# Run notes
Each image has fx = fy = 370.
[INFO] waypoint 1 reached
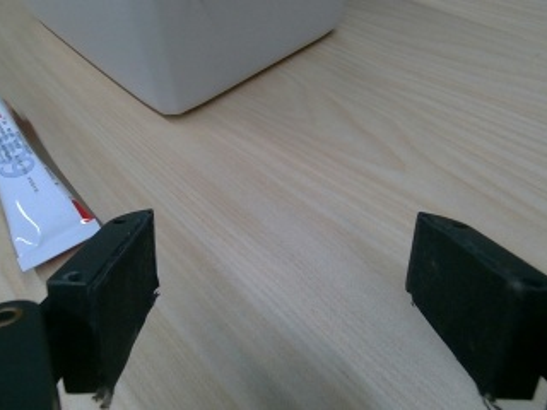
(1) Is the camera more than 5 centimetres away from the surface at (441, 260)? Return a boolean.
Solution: true
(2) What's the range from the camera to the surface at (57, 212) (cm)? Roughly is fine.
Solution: about 16 centimetres
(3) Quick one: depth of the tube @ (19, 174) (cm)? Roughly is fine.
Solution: about 16 centimetres
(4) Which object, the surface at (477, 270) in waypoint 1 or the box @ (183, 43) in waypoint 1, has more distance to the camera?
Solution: the box @ (183, 43) in waypoint 1
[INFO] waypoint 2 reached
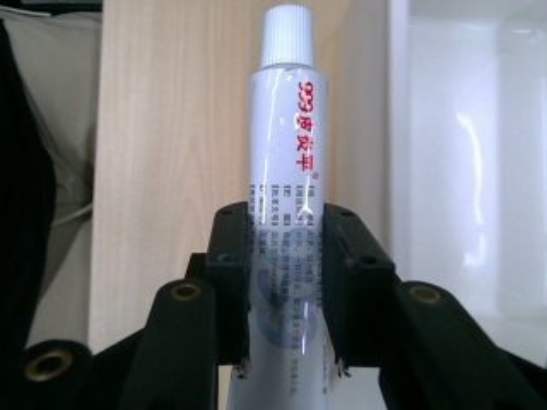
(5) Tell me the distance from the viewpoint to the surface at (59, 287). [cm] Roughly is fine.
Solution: about 33 centimetres
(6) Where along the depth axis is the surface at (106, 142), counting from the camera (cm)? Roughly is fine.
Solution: about 26 centimetres
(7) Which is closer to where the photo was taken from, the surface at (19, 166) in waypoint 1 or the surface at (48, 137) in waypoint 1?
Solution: the surface at (19, 166) in waypoint 1
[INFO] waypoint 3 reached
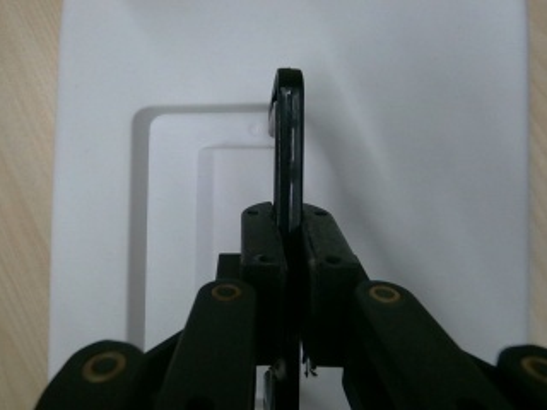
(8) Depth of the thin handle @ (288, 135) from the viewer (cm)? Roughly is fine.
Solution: about 9 centimetres
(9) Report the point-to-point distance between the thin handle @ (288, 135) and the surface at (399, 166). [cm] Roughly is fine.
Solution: about 9 centimetres
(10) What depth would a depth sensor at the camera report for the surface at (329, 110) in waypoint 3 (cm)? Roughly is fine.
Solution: about 17 centimetres
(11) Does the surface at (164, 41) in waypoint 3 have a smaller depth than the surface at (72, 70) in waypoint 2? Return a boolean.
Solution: true
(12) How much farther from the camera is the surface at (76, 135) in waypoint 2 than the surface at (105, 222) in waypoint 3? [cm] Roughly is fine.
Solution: 17 centimetres
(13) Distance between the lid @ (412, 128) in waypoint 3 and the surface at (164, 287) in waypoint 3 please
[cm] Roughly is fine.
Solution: about 13 centimetres
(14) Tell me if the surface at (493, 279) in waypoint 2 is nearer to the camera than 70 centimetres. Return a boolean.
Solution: true
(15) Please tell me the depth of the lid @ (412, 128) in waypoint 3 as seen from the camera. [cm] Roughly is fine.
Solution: about 17 centimetres
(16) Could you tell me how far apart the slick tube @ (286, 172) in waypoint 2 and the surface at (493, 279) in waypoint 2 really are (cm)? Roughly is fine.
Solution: about 26 centimetres
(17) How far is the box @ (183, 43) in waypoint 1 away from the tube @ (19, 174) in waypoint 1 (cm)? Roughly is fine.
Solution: about 10 centimetres
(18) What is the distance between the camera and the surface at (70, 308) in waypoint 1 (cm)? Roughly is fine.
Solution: about 6 centimetres
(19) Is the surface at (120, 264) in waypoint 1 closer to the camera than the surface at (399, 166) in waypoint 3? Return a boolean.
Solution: true
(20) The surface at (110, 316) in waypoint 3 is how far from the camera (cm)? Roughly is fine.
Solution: about 16 centimetres
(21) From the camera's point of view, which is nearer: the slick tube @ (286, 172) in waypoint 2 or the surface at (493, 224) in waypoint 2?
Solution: the slick tube @ (286, 172) in waypoint 2
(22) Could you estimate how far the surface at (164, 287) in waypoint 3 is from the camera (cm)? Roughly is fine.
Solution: about 16 centimetres
